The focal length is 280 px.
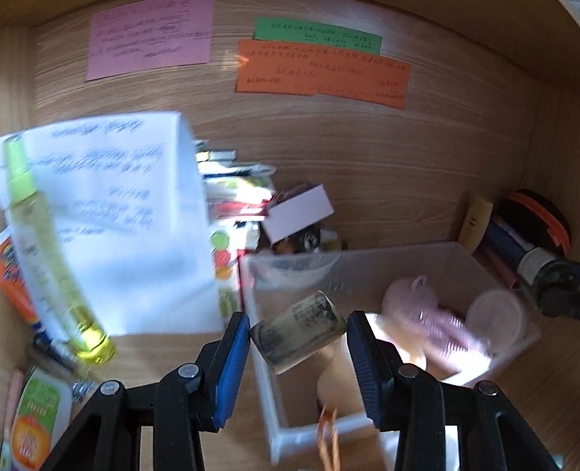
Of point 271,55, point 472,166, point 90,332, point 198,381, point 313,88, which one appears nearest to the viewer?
point 198,381

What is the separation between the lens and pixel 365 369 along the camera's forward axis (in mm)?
82

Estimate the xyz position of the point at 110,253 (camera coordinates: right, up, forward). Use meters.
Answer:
(-0.151, -0.013, 0.194)

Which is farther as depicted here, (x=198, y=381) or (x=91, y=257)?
(x=91, y=257)

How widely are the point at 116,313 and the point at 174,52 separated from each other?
27.3 centimetres

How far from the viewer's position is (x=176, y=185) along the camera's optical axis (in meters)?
0.131

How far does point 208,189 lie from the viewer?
8.20 inches

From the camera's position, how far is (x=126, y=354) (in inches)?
8.65

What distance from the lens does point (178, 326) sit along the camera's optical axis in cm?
24.7

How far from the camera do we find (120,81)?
22.4 centimetres

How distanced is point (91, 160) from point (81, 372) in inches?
8.02

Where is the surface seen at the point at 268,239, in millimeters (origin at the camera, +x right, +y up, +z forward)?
(-22, -4, 282)

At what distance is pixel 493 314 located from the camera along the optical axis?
0.648ft

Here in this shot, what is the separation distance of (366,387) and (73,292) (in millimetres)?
238

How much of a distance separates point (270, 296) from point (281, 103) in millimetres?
213

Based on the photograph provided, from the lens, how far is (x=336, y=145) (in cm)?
32.0

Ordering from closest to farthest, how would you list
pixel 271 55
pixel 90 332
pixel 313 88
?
pixel 90 332 → pixel 271 55 → pixel 313 88

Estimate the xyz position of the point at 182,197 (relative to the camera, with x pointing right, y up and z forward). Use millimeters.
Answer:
(-74, 27, 179)

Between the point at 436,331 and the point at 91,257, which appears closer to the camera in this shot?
the point at 436,331

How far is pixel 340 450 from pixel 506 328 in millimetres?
179

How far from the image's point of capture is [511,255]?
32.7 cm

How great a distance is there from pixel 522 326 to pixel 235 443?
267 millimetres

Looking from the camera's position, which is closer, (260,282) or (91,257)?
(91,257)
